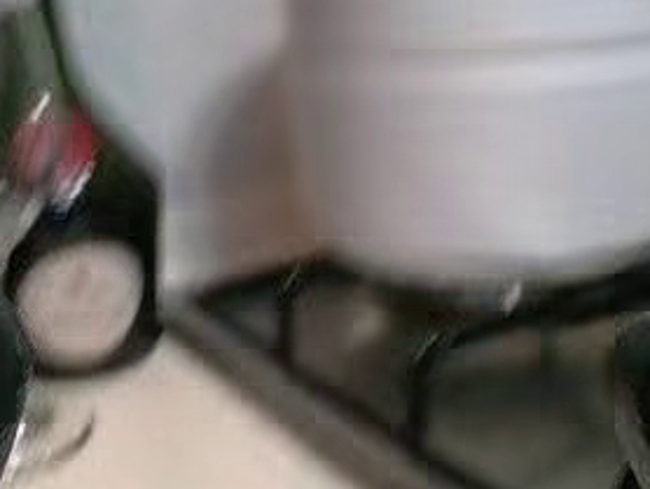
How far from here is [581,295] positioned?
0.425m

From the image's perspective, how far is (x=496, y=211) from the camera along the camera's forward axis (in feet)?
1.257

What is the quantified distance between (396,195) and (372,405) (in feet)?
0.283

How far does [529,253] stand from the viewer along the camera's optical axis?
387mm

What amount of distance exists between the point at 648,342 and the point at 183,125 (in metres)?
0.483

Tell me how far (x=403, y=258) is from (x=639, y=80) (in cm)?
11.6

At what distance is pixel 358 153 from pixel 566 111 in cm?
8.5

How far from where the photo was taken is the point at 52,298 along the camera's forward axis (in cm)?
42.1

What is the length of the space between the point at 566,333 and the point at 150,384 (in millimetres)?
192

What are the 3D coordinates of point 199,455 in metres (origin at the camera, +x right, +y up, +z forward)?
(-0.051, -0.085, 0.380)

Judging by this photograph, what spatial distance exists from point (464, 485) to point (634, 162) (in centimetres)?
15.1

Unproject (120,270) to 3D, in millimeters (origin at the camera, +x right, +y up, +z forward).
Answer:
(-96, -12, 438)

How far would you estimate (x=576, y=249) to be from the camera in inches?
15.34

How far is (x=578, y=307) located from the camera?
0.427 m

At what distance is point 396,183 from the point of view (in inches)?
15.55

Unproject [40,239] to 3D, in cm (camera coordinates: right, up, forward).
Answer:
(-12.5, 0.2, 41.0)

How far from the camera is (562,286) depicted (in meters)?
0.416

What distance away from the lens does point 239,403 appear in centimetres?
42.0
